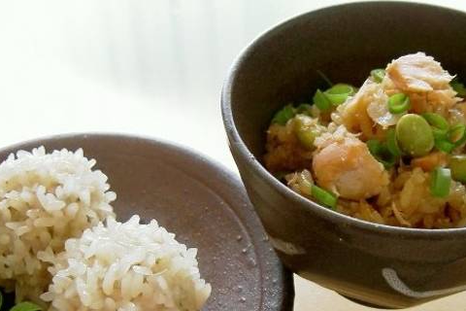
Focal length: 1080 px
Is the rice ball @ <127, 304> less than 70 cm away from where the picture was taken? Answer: yes
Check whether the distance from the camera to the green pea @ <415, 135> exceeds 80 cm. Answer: no
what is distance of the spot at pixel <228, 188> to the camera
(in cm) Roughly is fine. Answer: 39 cm
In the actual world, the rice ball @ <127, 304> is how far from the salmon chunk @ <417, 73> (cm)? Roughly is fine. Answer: 12 cm
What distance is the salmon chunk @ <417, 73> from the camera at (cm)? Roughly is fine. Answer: 35 cm
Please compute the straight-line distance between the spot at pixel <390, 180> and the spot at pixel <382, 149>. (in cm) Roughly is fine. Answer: 1 cm
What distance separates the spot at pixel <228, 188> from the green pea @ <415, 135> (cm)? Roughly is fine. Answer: 8 cm
